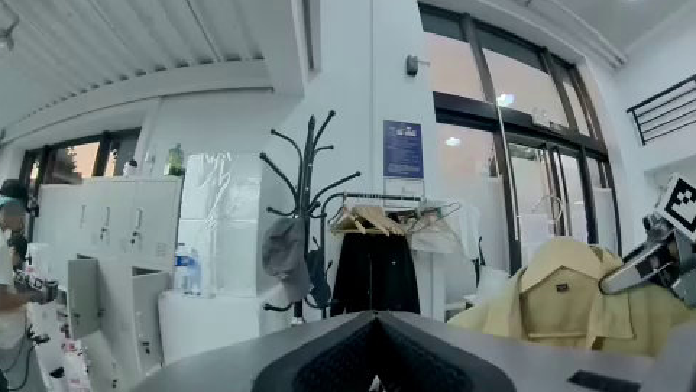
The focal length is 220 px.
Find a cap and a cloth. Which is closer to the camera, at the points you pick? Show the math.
Cap: at (284, 242), depth ≈ 67.0 cm
Cloth: at (376, 277), depth ≈ 116.9 cm
Depths: 67.0 < 116.9
Answer: cap
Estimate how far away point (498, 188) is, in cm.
204.6
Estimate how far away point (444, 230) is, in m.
1.312
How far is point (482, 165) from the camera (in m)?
2.088
